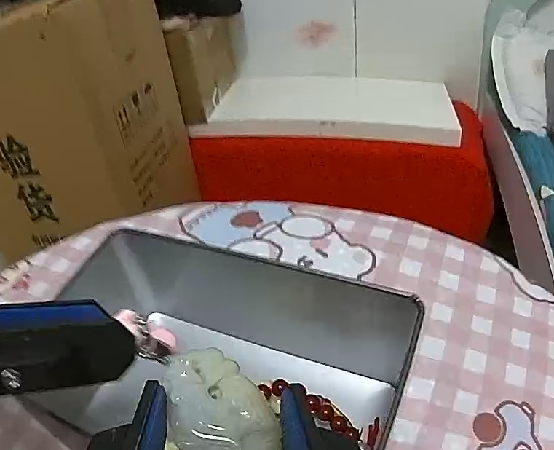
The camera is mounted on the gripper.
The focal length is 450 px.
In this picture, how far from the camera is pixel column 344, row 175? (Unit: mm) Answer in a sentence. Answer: The distance between the camera and pixel column 344, row 175 comes out to 1087 mm.
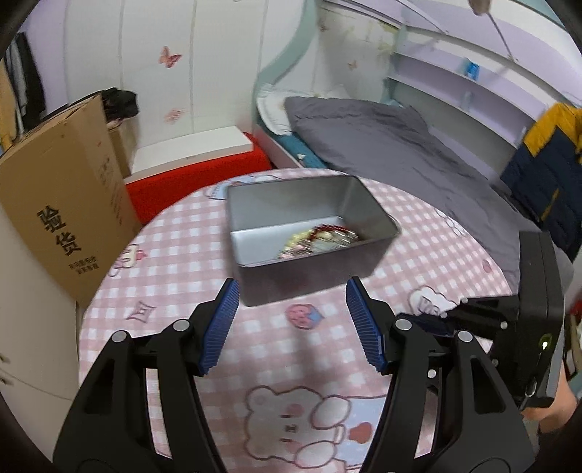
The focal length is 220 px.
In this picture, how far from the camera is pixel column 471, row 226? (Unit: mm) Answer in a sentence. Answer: The distance between the camera and pixel column 471, row 226 comes out to 633 mm.
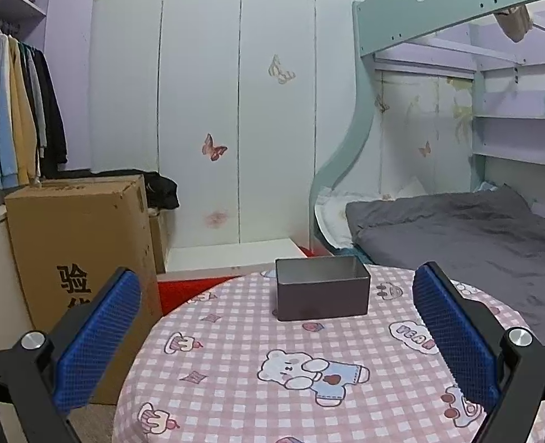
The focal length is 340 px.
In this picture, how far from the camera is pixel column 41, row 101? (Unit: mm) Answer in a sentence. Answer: The distance between the camera and pixel column 41, row 101 comes out to 1129 mm.
